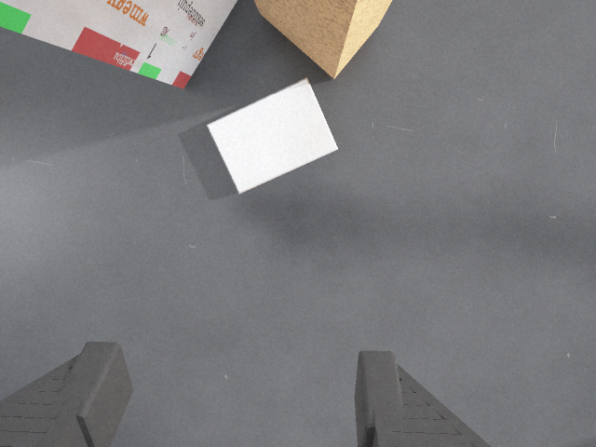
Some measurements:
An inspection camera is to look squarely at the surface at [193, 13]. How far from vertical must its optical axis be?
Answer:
90°
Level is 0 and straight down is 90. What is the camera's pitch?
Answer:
79°
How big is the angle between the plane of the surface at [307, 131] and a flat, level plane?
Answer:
0°
